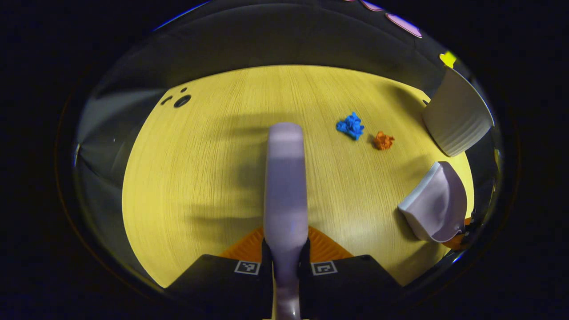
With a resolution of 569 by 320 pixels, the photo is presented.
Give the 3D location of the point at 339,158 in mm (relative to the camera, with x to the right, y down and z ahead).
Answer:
(82, -8, 199)

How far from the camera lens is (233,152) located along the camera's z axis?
0.205 meters

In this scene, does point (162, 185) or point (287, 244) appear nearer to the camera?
point (287, 244)

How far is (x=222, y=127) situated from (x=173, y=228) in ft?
0.705

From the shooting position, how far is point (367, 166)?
19.3cm

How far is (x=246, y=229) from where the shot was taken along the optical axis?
15.9 centimetres

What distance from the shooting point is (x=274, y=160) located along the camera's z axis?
0.426 feet

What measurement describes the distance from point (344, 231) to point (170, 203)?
267 millimetres

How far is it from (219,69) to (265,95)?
24.4cm

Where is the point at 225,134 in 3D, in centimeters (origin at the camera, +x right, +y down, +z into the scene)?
(-9.9, -5.6, 22.1)

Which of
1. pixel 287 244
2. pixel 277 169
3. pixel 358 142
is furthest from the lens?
pixel 358 142

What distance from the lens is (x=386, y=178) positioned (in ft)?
0.603

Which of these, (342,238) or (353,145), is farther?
(353,145)

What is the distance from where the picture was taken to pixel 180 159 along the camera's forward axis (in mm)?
202

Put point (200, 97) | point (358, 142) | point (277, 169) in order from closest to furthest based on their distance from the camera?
1. point (277, 169)
2. point (358, 142)
3. point (200, 97)

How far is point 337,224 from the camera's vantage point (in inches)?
6.31

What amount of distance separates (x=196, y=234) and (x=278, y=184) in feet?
0.525

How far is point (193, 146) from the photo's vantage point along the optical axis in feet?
0.697

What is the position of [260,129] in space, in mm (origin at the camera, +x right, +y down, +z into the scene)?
(-39, -63, 222)

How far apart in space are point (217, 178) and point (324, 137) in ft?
0.582

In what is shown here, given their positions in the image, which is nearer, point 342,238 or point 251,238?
point 251,238

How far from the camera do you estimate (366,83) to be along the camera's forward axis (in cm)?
29.5

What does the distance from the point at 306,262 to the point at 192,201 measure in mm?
182
